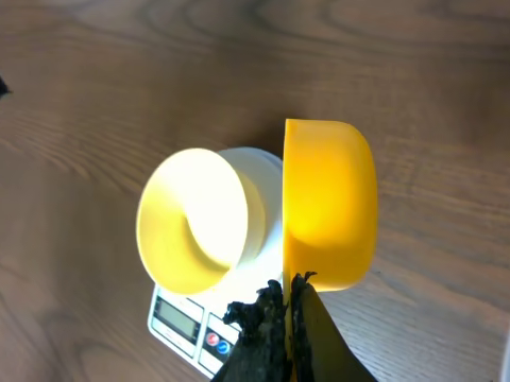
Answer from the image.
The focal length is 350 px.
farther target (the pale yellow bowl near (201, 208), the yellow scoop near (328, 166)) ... pale yellow bowl
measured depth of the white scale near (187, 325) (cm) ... 34.3
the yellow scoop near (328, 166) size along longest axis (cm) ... 5.7
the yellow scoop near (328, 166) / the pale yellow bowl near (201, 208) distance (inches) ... 9.3
